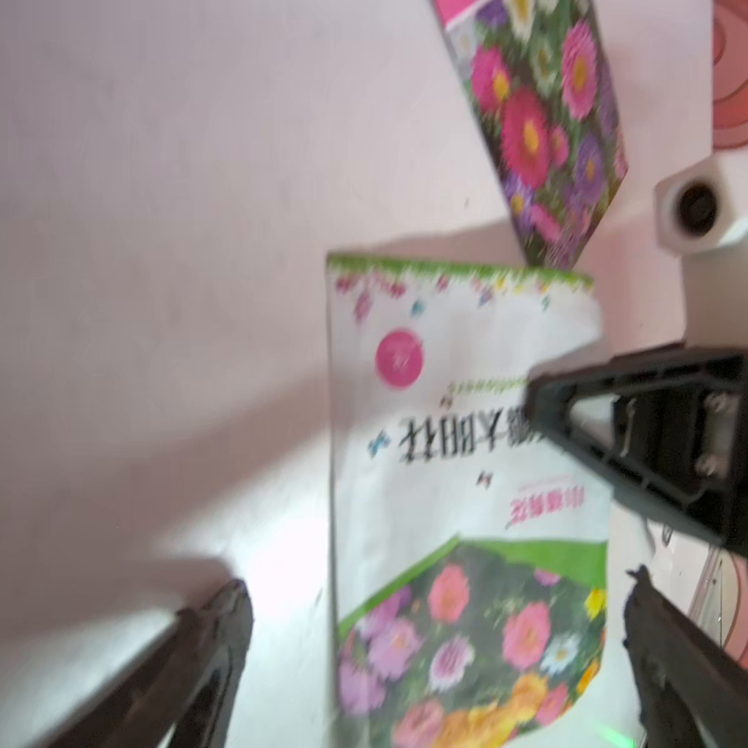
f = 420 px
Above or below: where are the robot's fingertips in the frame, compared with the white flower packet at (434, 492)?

Below

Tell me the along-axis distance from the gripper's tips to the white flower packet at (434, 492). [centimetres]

About 3.8 centimetres

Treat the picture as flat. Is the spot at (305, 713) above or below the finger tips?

Below

